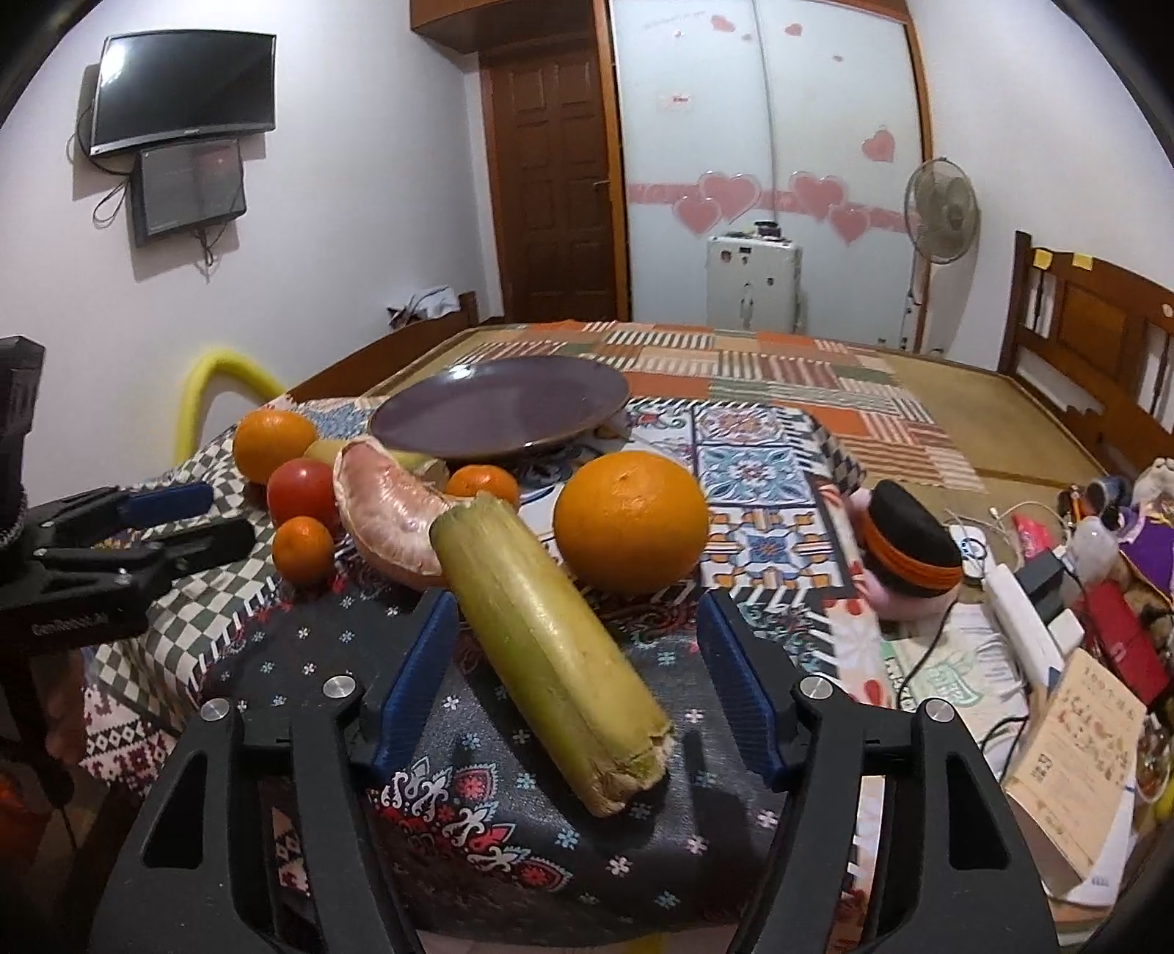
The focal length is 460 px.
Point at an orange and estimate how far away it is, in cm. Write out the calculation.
Pixel: (629, 514)
Edge pixels: (553, 522), (708, 522)
Size in pixels = 708 - 553 = 155 px
Actual size ≈ 5.9 cm
Depth = focal length * actual size / size in pixels = 460 * 5.9 / 155 = 17.5 cm
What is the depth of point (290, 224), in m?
1.22
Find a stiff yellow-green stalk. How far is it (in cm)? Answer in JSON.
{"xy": [593, 713], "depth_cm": 10.4}
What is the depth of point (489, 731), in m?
0.13
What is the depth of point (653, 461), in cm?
18.0
